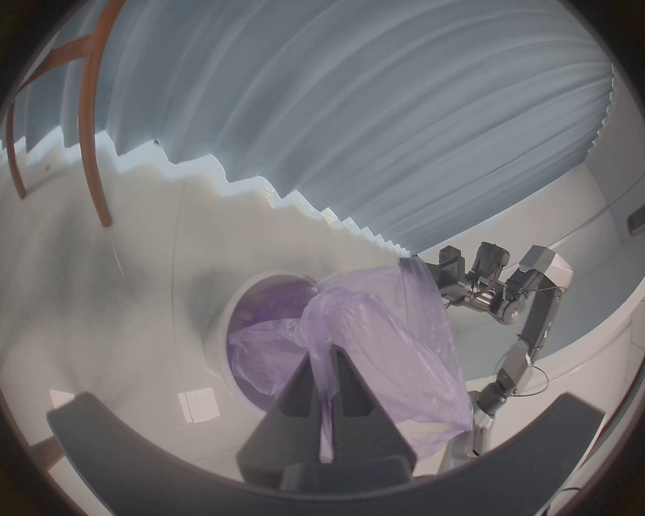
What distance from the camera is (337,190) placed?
2.392ft

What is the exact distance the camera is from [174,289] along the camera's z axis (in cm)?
31.4

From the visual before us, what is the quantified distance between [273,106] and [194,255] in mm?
420

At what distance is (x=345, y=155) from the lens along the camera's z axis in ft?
2.015

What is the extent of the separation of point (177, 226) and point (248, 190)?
305 millimetres

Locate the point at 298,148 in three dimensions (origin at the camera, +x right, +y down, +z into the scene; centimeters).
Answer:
(-8.5, -37.6, 53.5)

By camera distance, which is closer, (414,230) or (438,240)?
(414,230)

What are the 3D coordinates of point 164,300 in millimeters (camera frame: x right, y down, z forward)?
(-343, 90, 290)

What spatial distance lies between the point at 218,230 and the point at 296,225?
0.335m

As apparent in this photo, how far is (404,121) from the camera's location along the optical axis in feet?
1.588

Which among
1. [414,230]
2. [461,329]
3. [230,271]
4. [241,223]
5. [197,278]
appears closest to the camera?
[197,278]

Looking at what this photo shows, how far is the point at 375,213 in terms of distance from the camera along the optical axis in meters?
1.012

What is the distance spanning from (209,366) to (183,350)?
6.6 cm

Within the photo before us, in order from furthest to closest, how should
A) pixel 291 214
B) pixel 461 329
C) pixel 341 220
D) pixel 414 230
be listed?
pixel 461 329 > pixel 414 230 > pixel 341 220 > pixel 291 214

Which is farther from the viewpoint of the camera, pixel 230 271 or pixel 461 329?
pixel 461 329

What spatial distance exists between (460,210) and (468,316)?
1.237 metres

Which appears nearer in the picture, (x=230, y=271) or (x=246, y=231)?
(x=230, y=271)

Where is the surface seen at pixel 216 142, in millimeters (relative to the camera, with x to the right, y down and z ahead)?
(-336, -368, 433)

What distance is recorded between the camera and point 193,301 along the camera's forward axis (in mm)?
338

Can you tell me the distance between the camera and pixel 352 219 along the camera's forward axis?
1.066 m

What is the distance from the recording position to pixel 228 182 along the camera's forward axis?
1.771 ft

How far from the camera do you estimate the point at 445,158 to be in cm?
60.8

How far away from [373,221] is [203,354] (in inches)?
42.22
